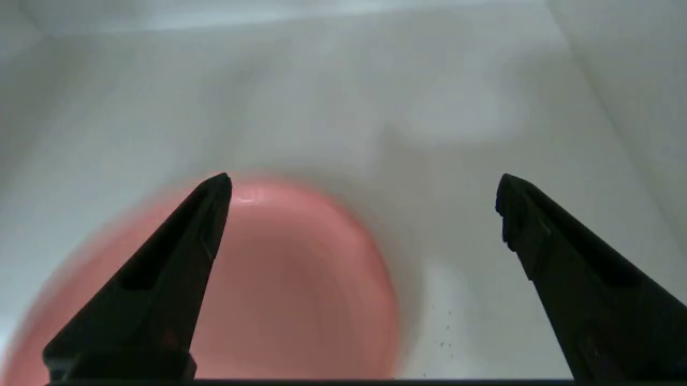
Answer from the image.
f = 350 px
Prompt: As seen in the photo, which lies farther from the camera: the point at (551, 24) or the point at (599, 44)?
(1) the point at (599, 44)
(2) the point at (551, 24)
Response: (2)

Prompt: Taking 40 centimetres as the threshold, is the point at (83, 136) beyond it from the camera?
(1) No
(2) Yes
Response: (1)

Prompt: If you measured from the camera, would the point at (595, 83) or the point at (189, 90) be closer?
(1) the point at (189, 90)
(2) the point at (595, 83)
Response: (2)

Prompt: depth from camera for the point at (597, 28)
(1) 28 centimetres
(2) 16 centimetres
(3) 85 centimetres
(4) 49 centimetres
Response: (1)

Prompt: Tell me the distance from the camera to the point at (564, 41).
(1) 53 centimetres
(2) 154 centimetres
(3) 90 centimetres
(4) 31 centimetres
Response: (4)

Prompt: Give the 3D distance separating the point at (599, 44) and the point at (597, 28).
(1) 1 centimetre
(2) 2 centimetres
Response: (2)

